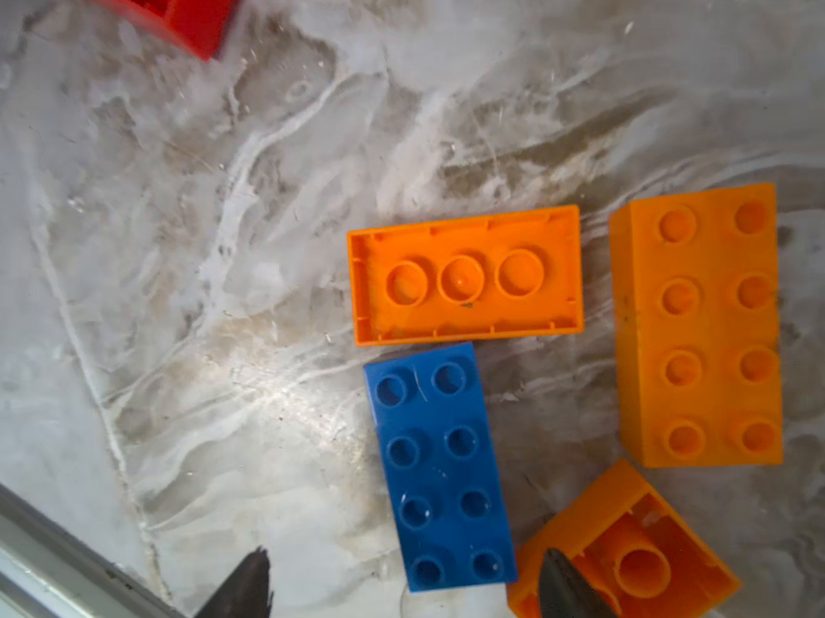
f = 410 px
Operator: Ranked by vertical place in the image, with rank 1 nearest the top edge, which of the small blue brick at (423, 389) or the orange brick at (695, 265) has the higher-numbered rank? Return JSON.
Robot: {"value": "the small blue brick"}
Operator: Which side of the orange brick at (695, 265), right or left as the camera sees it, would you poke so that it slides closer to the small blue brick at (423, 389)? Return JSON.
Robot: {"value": "right"}
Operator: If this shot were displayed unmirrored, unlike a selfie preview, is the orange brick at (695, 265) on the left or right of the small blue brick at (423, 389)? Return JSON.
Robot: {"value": "right"}
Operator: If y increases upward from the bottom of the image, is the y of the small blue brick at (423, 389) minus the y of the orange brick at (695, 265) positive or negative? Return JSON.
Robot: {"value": "negative"}
